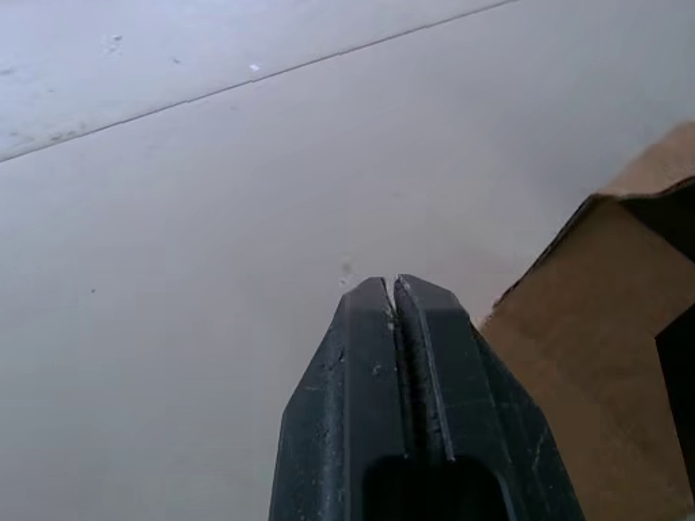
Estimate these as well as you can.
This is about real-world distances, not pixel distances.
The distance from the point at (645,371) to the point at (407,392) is 3.1 in.
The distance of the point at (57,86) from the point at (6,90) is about 0.8 in.
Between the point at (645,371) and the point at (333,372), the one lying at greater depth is the point at (645,371).
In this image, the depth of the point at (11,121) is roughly 8.7 in.
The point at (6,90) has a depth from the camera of 9.1 in.
